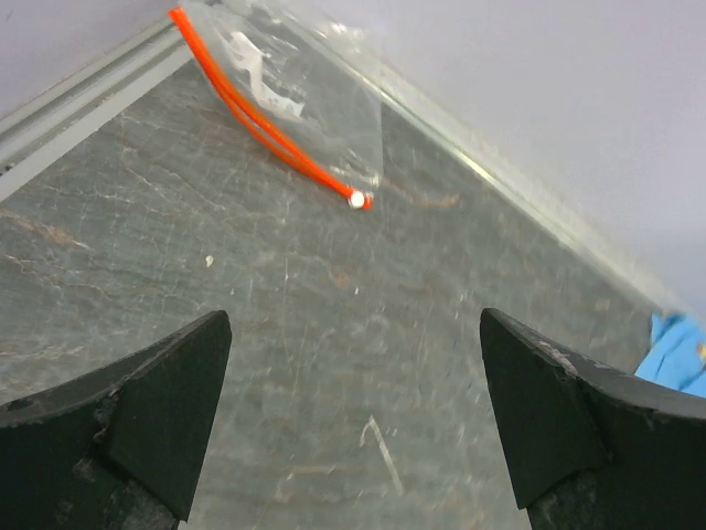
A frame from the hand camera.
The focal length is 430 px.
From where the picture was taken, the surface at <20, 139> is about 34.8 cm away.
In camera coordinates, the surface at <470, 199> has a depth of 56.9 cm.
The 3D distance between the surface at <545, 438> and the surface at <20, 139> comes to 43.0 cm.
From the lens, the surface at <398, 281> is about 46.2 cm away.
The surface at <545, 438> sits 9.8 cm from the camera.
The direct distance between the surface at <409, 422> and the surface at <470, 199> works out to 30.4 cm.
